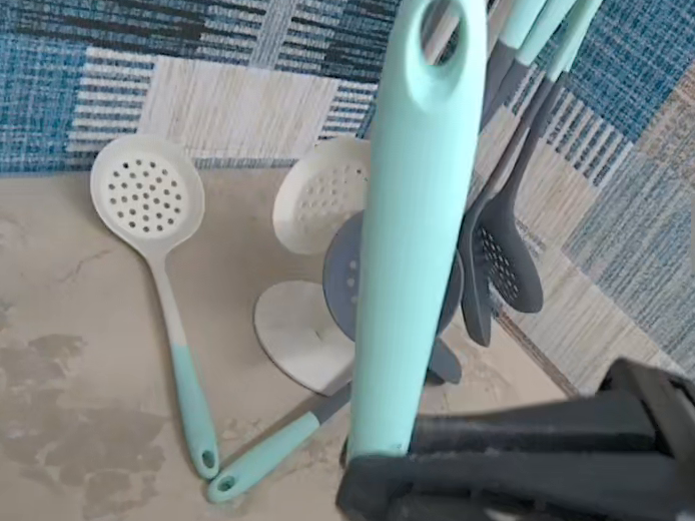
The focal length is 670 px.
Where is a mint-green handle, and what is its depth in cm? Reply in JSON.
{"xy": [418, 165], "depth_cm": 13.7}
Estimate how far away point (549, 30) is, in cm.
42.8
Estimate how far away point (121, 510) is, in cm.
41.8
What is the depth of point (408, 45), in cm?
12.8
